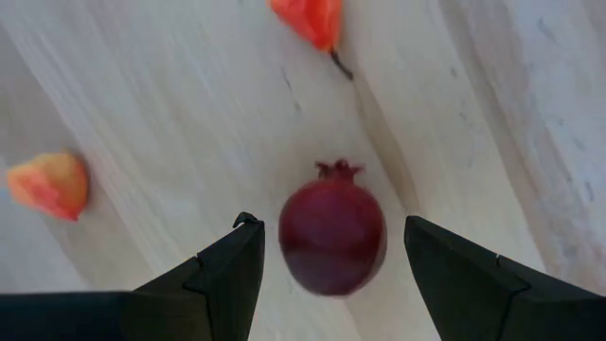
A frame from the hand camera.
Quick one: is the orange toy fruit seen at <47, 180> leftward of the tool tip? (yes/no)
yes

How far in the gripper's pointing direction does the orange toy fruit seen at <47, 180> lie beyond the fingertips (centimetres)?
roughly 3.6 cm

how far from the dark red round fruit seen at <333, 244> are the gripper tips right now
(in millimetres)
roughly 9 mm

